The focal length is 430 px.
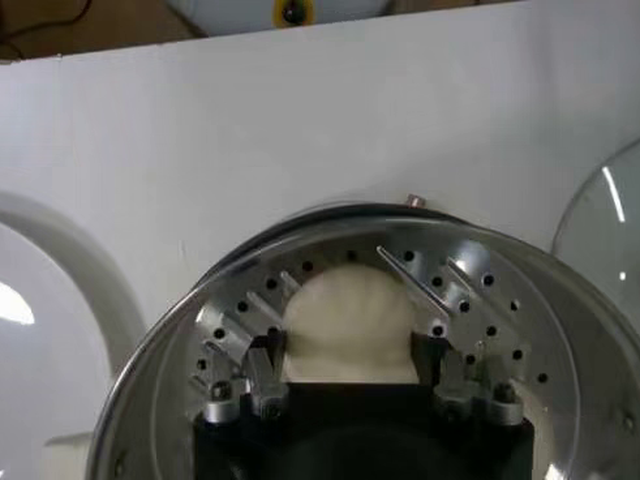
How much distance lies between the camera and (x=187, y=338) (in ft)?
0.86

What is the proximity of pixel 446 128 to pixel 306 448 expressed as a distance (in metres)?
0.34

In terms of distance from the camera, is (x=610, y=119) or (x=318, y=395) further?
(x=610, y=119)

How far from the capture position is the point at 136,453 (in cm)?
23.6

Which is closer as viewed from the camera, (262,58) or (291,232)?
(291,232)

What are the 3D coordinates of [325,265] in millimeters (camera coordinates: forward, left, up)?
(264, -3, -16)

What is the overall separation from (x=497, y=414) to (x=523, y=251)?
7.8 cm

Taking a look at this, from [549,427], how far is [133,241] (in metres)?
0.37

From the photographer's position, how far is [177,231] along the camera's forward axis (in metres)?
0.40

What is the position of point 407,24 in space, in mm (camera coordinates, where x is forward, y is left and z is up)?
(384, -79, 195)

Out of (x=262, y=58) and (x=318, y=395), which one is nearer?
(x=318, y=395)

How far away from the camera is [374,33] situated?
0.38 m

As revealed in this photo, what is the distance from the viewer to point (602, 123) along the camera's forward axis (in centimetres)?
40.0

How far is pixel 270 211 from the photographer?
402 mm

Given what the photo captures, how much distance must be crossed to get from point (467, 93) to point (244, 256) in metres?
0.29

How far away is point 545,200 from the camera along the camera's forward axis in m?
0.41

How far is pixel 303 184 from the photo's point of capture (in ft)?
1.31

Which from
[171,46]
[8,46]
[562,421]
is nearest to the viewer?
[562,421]

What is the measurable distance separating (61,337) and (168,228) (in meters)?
0.14

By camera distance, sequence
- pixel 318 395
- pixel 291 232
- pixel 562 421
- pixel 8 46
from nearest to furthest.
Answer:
pixel 318 395
pixel 291 232
pixel 562 421
pixel 8 46

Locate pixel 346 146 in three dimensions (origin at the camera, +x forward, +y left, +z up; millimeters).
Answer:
(395, -24, 86)

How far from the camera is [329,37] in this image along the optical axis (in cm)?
38.3

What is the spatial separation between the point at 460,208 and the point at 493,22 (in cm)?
17.1
